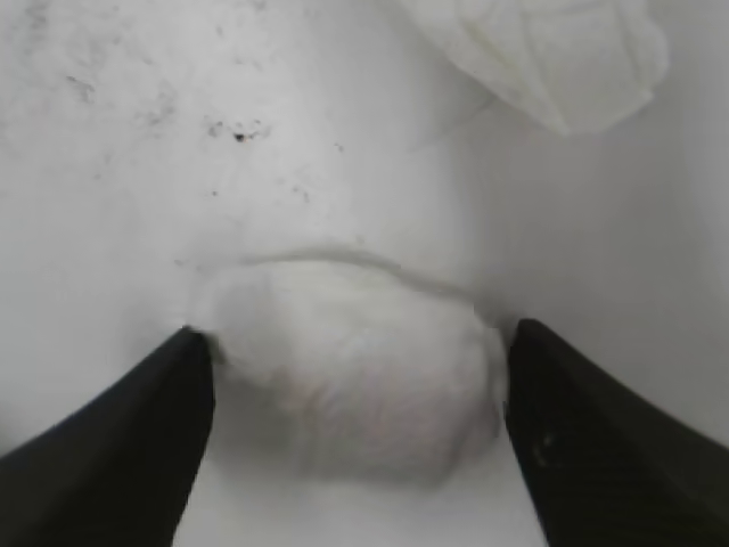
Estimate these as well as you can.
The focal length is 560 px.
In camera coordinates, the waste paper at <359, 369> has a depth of 11 cm.
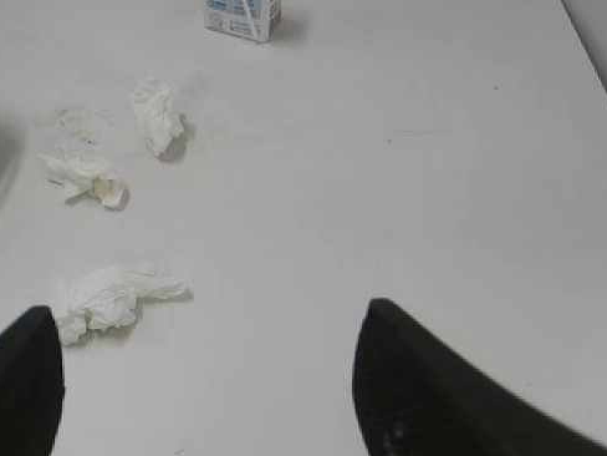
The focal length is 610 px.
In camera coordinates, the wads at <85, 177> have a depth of 43 cm.
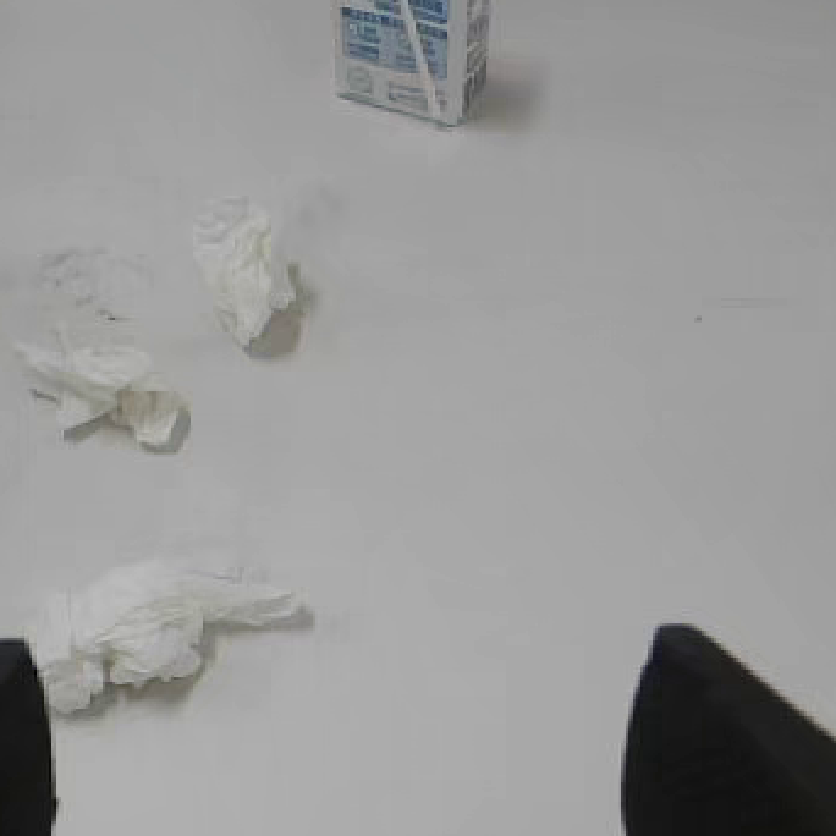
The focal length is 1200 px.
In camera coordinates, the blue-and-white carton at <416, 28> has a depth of 51 cm.
